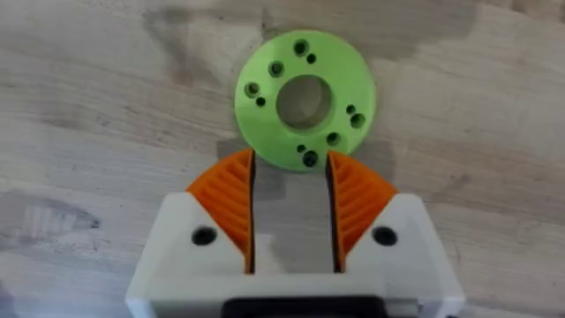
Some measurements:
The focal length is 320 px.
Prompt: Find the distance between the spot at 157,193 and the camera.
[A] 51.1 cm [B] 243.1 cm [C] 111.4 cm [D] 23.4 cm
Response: [D]

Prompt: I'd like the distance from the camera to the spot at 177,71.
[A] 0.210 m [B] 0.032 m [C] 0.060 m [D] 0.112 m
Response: [A]

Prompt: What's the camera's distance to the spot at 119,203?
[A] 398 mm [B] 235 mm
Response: [B]

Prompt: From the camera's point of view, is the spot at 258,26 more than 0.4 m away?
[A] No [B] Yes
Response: [A]

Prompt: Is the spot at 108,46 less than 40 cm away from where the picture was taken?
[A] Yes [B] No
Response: [A]

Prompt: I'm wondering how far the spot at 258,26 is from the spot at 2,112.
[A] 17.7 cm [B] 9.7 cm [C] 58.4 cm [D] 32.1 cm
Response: [A]

